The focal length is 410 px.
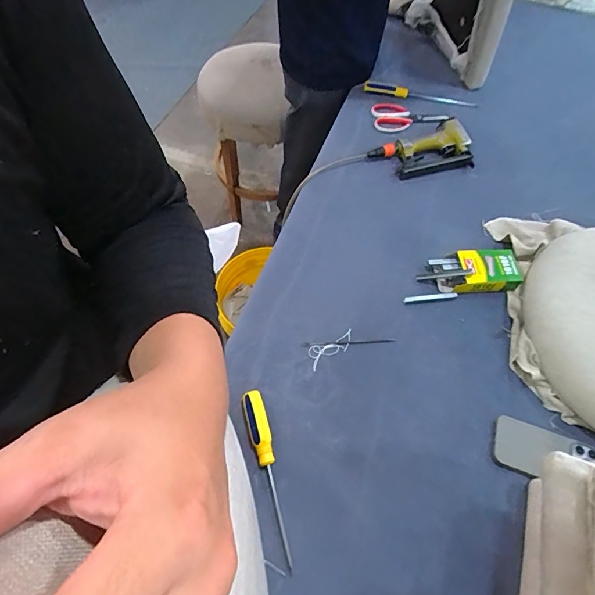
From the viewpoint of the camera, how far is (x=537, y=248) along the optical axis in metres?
0.800

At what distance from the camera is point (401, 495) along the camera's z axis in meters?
0.605

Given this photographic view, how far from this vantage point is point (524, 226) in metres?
0.857

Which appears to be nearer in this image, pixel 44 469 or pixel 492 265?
pixel 44 469

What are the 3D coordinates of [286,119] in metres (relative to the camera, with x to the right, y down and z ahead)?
(-0.035, -0.576, 1.326)

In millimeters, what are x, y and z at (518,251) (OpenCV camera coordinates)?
(440, -92, 816)

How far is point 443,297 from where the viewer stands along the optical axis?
30.78 inches

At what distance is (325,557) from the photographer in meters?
0.576

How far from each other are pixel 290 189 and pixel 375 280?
75.5 cm

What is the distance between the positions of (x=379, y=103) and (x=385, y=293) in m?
0.590

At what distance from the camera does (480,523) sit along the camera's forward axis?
0.588 m

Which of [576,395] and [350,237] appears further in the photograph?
[350,237]

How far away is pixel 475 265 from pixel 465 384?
0.230 meters

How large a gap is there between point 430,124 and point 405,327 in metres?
0.573

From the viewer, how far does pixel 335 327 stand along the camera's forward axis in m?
0.746

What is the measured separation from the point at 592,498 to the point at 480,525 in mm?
155

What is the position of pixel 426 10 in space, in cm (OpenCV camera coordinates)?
(39.9, -88.5, 126.5)

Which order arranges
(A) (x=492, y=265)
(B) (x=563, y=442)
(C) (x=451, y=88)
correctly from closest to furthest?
(B) (x=563, y=442), (A) (x=492, y=265), (C) (x=451, y=88)

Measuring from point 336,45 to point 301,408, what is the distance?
0.934 m

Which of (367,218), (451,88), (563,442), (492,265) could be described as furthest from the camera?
(451,88)

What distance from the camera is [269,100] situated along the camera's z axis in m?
1.370

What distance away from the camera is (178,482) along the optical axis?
141mm
